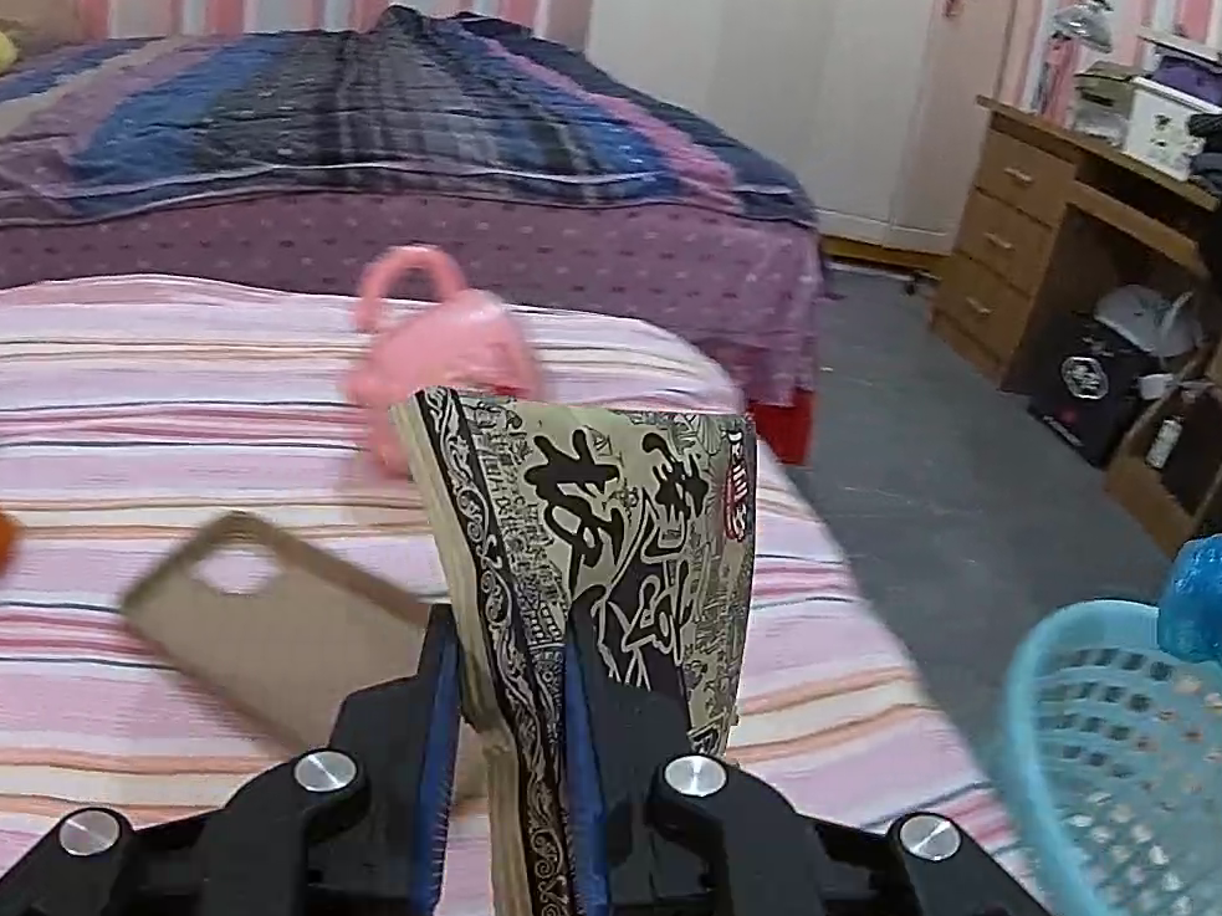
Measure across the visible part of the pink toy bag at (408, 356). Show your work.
Real size ~ 7.7 cm
Edge pixels: (349, 392), (501, 302)
Size in the image = sqrt((501 - 349)**2 + (392 - 302)**2) = 177 px
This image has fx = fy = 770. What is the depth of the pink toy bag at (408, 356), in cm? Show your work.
Distance = focal length * real size / size in the image = 770 * 7.7 / 177 = 33.5 cm
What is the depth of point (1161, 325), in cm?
137.5
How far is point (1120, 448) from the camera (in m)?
1.390
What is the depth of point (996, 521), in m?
1.259
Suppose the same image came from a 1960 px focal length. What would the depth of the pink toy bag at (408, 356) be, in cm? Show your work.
Distance = focal length * real size / size in the image = 1960 * 7.7 / 177 = 85.3 cm
